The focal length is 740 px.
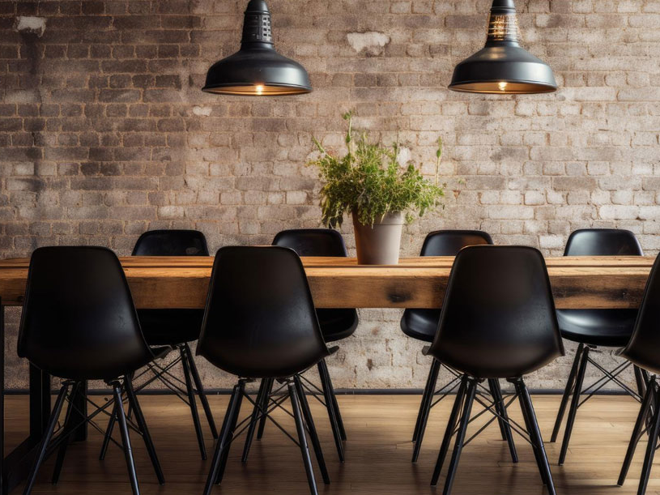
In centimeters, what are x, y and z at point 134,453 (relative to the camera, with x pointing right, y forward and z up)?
(-90, 345, -95)

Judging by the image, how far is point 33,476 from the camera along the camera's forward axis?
2781 millimetres

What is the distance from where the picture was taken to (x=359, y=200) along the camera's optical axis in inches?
120

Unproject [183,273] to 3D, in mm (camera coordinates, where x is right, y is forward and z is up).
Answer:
(-576, 2942, -102)

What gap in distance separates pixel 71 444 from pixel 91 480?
0.58 meters

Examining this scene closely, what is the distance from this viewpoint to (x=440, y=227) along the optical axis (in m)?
4.52

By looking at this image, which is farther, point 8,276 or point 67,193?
point 67,193

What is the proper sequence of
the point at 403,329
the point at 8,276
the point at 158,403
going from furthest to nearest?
the point at 158,403, the point at 403,329, the point at 8,276

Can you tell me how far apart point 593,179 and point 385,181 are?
6.40 ft

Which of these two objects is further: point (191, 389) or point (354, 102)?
point (354, 102)

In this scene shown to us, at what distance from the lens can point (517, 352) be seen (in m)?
2.67

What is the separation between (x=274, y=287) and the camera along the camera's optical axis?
8.76 feet

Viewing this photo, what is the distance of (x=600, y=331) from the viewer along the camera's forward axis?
328 cm

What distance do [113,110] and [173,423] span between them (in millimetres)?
1954

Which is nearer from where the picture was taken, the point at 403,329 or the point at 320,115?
the point at 403,329

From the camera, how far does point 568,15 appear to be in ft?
14.5

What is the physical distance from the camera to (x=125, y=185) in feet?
15.1

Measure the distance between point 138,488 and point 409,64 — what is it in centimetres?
290

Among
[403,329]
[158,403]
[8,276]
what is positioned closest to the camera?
[8,276]

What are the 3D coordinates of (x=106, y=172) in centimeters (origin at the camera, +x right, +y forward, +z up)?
(-137, 461, 46)

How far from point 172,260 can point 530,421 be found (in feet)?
5.92

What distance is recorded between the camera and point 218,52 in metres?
4.55

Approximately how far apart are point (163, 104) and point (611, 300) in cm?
299
